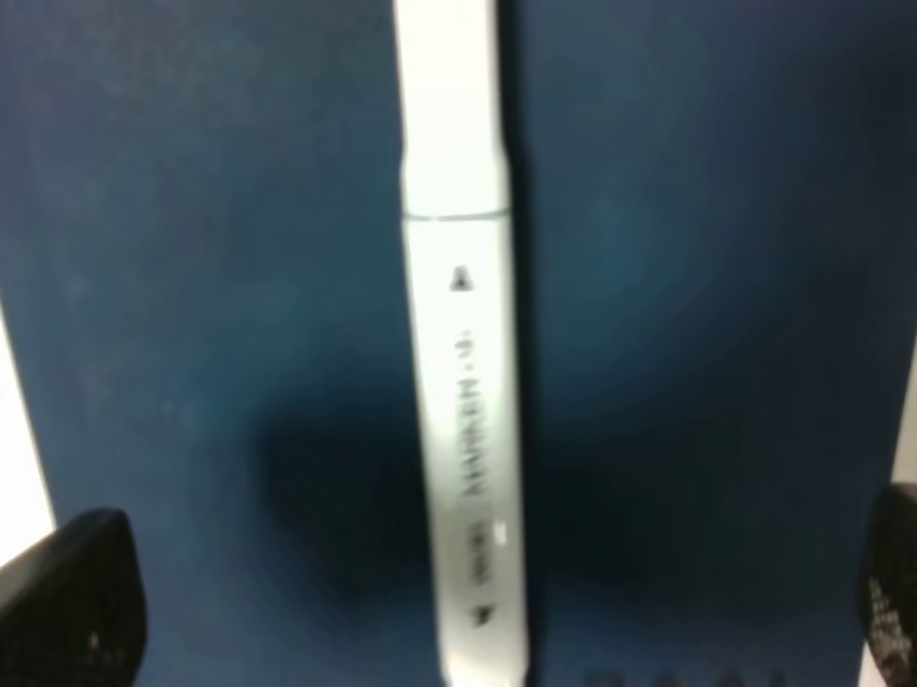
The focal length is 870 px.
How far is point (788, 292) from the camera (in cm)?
14.7
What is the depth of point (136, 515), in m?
0.16
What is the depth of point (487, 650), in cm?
15.6
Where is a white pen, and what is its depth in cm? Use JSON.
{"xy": [453, 165], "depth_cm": 12.7}
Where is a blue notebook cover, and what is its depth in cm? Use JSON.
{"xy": [714, 150], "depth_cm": 13.8}
